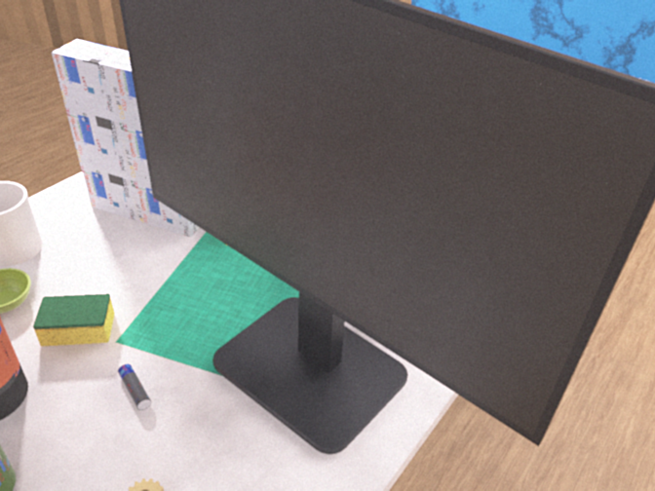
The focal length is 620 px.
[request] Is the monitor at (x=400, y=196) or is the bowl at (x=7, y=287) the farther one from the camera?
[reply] The bowl.
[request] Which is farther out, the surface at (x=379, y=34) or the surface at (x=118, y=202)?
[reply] The surface at (x=118, y=202).
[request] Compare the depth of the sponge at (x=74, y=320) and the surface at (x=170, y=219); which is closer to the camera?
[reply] The sponge at (x=74, y=320).
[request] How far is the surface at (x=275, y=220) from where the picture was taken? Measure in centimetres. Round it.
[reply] 70 cm.
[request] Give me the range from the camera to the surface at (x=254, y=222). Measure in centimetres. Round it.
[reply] 73 cm.
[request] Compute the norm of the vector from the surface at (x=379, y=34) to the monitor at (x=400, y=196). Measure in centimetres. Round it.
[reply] 14 cm.
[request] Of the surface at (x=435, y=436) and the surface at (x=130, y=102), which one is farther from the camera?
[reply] The surface at (x=435, y=436).
